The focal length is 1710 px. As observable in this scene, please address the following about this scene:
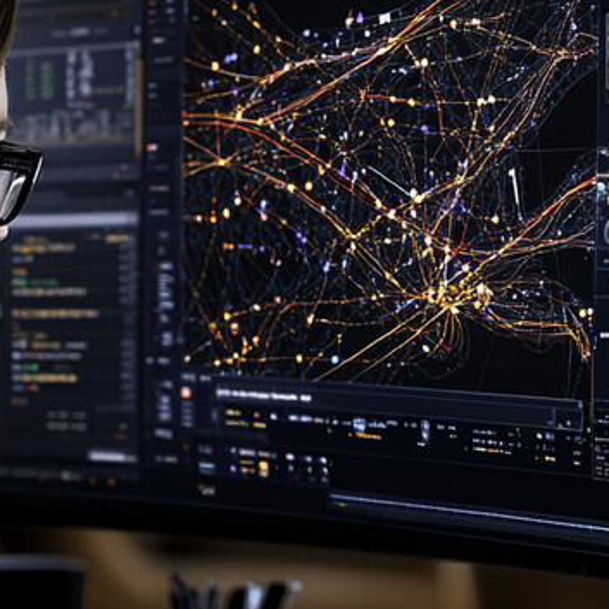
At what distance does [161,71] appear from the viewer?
56.0 inches

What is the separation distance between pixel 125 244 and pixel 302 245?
18 centimetres

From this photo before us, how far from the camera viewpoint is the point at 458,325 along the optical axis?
49.8 inches

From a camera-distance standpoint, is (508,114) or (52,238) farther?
(52,238)

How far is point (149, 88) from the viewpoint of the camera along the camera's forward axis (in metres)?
1.43

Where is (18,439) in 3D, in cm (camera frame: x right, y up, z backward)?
(-25, -12, -149)

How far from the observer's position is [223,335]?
4.54 feet

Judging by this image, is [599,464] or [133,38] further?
[133,38]

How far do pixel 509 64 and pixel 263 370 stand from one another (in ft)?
1.02

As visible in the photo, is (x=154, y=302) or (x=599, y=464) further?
(x=154, y=302)

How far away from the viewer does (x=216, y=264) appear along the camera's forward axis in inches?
54.7

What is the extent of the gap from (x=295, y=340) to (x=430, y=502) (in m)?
0.17

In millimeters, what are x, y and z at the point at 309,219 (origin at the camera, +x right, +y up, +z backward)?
(4, 66, -1337)

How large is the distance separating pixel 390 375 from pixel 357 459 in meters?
0.07

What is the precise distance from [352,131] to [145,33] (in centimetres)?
22

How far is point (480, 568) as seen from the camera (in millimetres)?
1659

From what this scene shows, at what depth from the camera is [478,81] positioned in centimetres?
125

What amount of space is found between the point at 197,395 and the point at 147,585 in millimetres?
439

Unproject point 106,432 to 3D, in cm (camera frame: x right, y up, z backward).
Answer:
(-17, -11, -144)

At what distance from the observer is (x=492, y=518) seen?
4.10 feet

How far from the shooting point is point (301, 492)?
1.35 meters
